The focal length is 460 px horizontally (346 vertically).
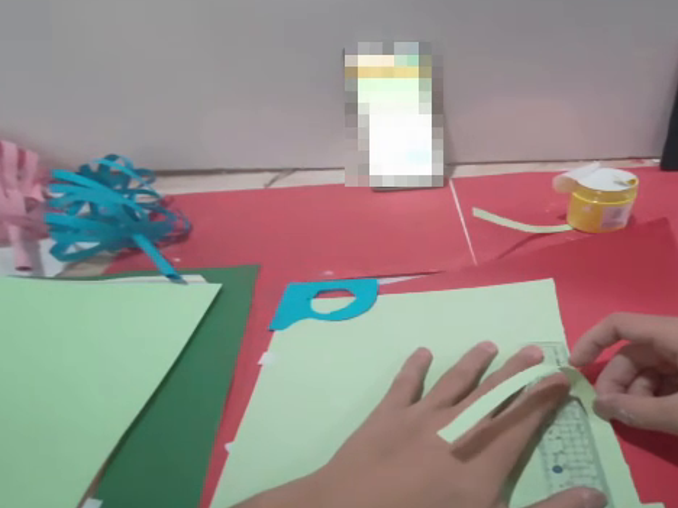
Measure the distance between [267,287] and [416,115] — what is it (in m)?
0.288

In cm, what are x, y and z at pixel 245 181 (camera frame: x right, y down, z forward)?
(-9.2, -10.1, 57.0)

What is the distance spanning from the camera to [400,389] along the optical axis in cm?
24.4

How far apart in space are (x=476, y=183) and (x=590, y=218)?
16.3 cm

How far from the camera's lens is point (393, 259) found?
0.387 metres

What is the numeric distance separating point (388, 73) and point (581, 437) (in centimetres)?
49.8

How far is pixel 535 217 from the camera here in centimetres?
41.1

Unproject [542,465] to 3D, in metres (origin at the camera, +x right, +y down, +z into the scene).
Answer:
(0.096, 0.138, 0.192)

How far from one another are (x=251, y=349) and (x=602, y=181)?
31.7cm

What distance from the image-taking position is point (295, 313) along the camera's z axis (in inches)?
13.34

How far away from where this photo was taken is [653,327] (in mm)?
180

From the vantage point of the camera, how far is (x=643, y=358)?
0.683 feet

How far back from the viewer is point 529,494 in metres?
0.181

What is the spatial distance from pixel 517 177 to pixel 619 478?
422 mm

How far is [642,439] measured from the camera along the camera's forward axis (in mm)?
188

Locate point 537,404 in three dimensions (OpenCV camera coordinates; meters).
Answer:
(0.096, 0.099, 0.203)

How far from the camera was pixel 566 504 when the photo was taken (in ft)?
0.515
